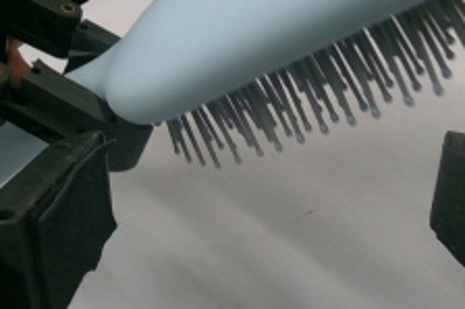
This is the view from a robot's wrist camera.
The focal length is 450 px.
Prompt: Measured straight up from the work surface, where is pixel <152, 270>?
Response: around 0 millimeters

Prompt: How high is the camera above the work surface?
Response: around 137 millimeters

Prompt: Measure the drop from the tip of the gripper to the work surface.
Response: around 61 millimeters

